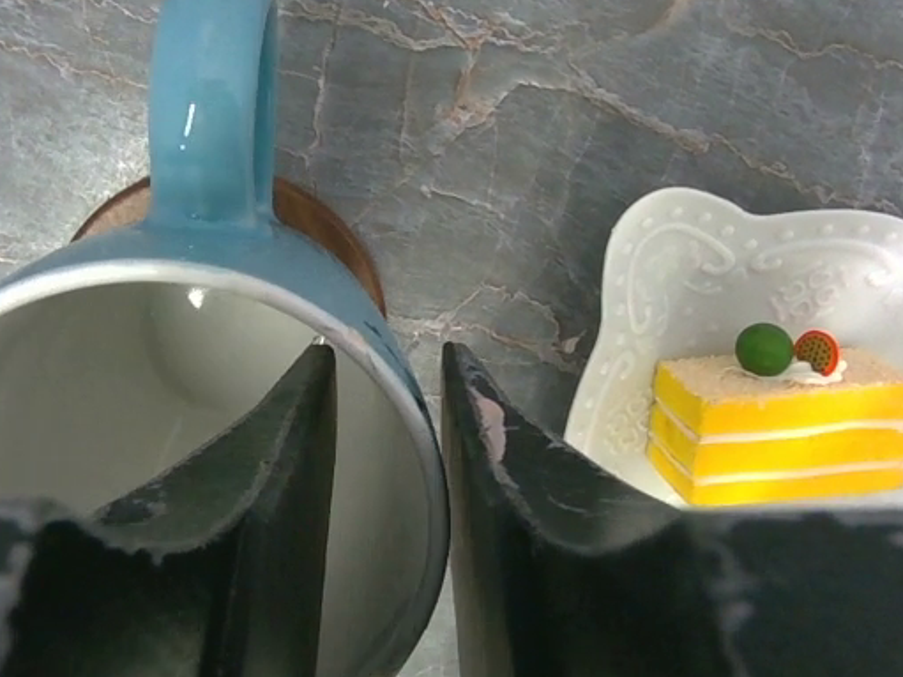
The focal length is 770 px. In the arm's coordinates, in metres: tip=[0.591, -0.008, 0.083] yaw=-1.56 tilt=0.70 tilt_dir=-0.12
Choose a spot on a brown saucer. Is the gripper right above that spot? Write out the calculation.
Brown saucer: pixel (320, 214)
Where the gripper would land: (363, 292)
Offset right in the picture ≈ -0.011 m
Offset up in the picture ≈ 0.021 m
Picture right, in the arm's axes = (cos(yaw), sin(yaw)) = (cos(-1.56), sin(-1.56)) = (0.011, -1.000)
Picture up, in the arm's axes = (-sin(yaw), cos(yaw)) = (1.000, 0.011)
Move = offset right · picture right + offset up · picture up = -0.011 · (0.011, -1.000) + 0.021 · (1.000, 0.011) = (0.021, 0.011) m
Target = tip + move = (0.591, -0.008) + (0.021, 0.011) = (0.612, 0.003) m
Distance to move = √(0.021² + 0.011²) = 0.024 m
Lined up (within 0.02 m)? 0.024 ≥ 0.02, so no
